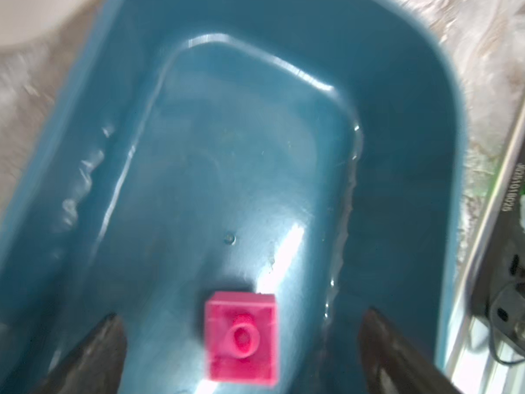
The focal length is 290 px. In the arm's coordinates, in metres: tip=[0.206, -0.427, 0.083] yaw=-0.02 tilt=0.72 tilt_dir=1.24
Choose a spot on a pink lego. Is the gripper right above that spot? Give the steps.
Pink lego: pixel (242, 323)
Where the gripper would land: (214, 300)
Gap right in the image ≈ 0.011 m
Gap up in the image ≈ -0.008 m
Image right, in the arm's axes = (cos(yaw), sin(yaw)) = (cos(-0.02), sin(-0.02)) = (1.000, -0.020)
Image up, in the arm's axes = (-sin(yaw), cos(yaw)) = (0.020, 1.000)
Move = gap right · image right + gap up · image up = 0.011 · (1.000, -0.020) + (-0.008) · (0.020, 1.000) = (0.011, -0.008) m
Goal = tip + move = (0.206, -0.427) + (0.011, -0.008) = (0.217, -0.435) m
Length of the move = √(0.011² + (-0.008)²) = 0.014 m
Lined up (within 0.02 m)? 0.014 < 0.02, so yes
